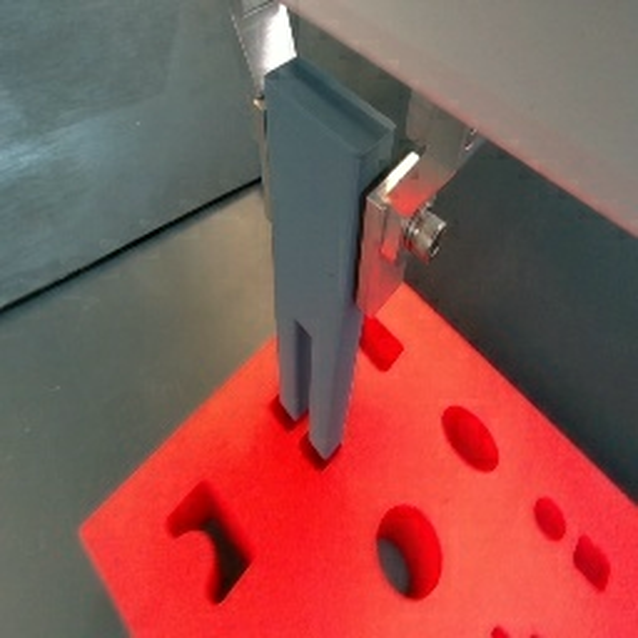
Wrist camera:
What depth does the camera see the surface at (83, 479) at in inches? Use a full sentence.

From the viewpoint of this photo, the surface at (83, 479) is 9.7 inches away.

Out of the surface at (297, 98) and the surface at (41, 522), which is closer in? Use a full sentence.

Between the surface at (297, 98) and the surface at (41, 522), the one more in the foreground is the surface at (297, 98).

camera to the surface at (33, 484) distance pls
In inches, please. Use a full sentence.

The camera is separated from the surface at (33, 484) by 9.5 inches.

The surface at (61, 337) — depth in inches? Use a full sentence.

The image puts the surface at (61, 337) at a depth of 11.4 inches.

